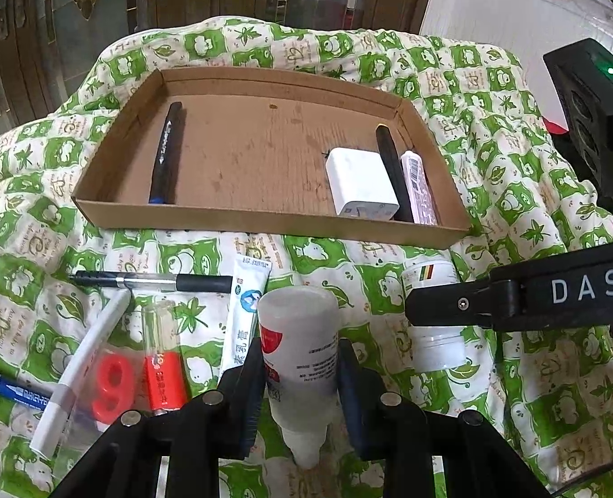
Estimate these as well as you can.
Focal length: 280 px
**Range to the toothpaste-like tube? Answer in a sentence.**
Its depth is about 15.5 cm.

**From the camera, how far is point [326, 108]? Answer in a sentence.**
That's 30.2 cm.

**Where in the image do you see a cloudy squeeze bottle, and how far from the camera (in cm)?**
[299, 337], 8.8 cm

